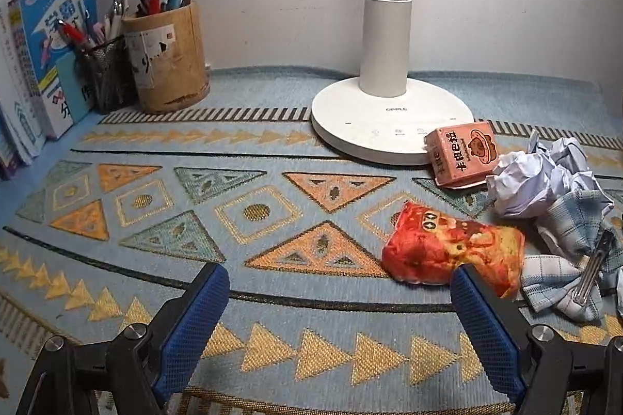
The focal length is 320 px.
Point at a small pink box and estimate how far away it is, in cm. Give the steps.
Location: (464, 156)
Edge pixels: (456, 125), (470, 186)
Apparent size = √((470 − 456)² + (186 − 125)²) = 63 px
Actual size ≈ 4.7 cm
Distance from the camera = focal length × actual size / apparent size = 320 × 4.7 / 63 = 23.9 cm
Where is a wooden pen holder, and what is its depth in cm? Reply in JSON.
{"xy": [166, 57], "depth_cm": 29.4}
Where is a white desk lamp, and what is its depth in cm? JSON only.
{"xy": [392, 124], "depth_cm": 26.9}
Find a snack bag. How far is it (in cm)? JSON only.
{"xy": [449, 249], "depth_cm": 16.1}
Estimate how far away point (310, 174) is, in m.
0.245
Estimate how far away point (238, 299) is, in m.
0.161
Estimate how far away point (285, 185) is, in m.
0.234
